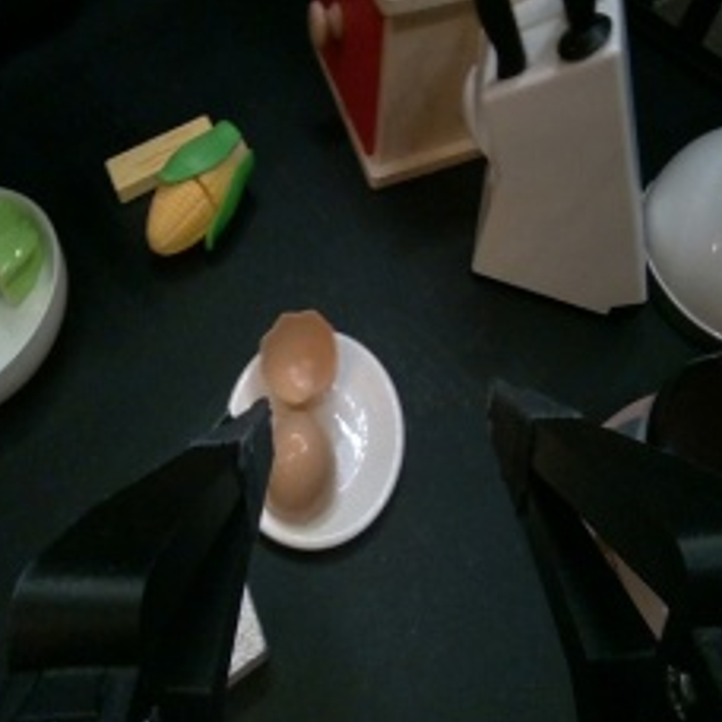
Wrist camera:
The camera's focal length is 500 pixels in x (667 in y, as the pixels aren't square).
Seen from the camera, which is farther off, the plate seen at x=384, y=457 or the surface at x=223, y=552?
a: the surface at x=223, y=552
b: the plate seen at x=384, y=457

b

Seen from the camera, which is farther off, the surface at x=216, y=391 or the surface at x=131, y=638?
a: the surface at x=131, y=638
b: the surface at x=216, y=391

b

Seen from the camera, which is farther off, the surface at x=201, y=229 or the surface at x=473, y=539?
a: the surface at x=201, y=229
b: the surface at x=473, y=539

a

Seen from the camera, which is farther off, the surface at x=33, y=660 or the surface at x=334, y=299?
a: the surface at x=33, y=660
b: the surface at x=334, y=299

b

